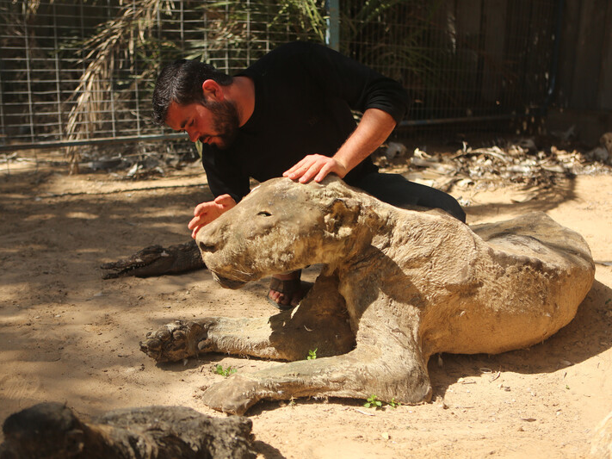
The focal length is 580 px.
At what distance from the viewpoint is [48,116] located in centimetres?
805

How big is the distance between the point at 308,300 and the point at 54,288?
64.8 inches

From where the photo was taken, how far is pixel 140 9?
19.9ft

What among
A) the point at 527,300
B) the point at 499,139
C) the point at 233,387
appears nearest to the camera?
the point at 233,387

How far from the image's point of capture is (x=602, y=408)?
241 centimetres

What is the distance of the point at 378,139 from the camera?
2663 millimetres

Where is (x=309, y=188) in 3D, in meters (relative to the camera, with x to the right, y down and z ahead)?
(0.01, -0.16, 2.26)

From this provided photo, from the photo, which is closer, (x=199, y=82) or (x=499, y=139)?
(x=199, y=82)

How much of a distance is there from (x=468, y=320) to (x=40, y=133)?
22.1 feet

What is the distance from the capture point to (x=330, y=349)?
2.64 meters

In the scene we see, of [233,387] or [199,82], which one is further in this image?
[199,82]

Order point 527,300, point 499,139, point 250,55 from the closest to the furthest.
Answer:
point 527,300
point 250,55
point 499,139

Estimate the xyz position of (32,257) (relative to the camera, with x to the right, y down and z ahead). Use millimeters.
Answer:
(-1865, 193, 3931)

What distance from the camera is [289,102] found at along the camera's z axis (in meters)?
3.13

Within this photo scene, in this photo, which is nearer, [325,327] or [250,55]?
[325,327]

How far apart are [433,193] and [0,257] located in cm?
289

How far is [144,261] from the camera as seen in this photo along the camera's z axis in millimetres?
3683

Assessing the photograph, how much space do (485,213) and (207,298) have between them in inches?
107

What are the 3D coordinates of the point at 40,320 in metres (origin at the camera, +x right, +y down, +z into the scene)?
(-1.36, 0.47, 2.96)

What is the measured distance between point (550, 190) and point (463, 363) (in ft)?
11.2

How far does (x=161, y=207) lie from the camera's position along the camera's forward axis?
5304mm

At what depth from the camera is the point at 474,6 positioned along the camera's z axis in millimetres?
7216

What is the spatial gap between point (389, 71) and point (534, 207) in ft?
7.90
